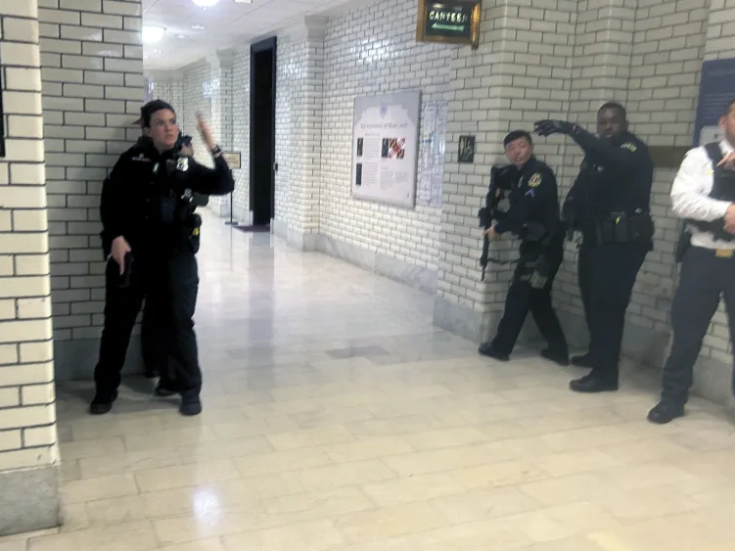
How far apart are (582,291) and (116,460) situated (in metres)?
3.19

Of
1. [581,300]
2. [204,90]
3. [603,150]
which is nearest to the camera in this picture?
[603,150]

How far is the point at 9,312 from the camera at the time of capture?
250 cm

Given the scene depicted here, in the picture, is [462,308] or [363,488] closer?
[363,488]

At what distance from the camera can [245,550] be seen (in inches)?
105

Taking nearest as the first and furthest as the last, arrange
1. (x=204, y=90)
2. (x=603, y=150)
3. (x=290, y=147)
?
(x=603, y=150) → (x=290, y=147) → (x=204, y=90)

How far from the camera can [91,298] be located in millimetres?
4400

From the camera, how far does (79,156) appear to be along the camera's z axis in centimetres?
419

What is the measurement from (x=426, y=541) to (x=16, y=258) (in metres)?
1.90

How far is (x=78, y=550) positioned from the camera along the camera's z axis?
8.51 feet

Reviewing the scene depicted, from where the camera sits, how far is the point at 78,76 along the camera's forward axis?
13.5 feet

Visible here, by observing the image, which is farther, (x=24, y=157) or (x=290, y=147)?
(x=290, y=147)

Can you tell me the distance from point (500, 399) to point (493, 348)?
2.95 feet

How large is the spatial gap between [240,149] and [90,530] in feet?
36.2

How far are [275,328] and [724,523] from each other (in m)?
3.73

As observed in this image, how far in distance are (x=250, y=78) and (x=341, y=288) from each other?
5991mm

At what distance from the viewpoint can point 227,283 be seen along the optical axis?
7755 mm

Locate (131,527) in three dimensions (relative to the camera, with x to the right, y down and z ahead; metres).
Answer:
(-0.95, 1.01, 2.78)

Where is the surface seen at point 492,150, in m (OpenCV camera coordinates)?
(0.95, -0.95, 5.40)

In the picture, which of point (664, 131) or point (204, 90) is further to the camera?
point (204, 90)

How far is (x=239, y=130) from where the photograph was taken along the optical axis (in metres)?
13.2

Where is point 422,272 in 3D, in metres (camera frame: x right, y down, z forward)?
(0.61, -0.03, 7.92)

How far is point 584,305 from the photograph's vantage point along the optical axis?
4918 mm
